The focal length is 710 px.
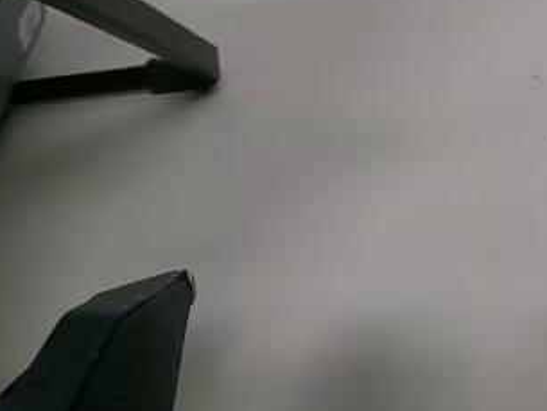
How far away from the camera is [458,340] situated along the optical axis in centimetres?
12.2

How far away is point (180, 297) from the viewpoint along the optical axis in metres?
0.098

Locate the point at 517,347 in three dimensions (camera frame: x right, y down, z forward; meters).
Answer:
(0.042, 0.025, 0.118)

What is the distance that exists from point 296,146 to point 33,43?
9.8 centimetres

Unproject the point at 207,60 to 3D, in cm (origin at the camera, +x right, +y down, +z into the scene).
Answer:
(-1.6, -3.7, 18.4)

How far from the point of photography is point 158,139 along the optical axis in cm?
18.3

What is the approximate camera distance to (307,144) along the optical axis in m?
0.167

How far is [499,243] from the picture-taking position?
134mm

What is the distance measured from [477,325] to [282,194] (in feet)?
0.178

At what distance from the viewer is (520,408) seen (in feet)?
0.366

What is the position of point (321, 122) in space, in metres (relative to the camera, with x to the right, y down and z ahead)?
(0.012, -0.020, 0.171)

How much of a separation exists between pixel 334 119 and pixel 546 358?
0.079 m

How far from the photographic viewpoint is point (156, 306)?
3.50 inches

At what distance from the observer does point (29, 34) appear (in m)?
0.214

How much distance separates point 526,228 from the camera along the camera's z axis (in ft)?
0.443
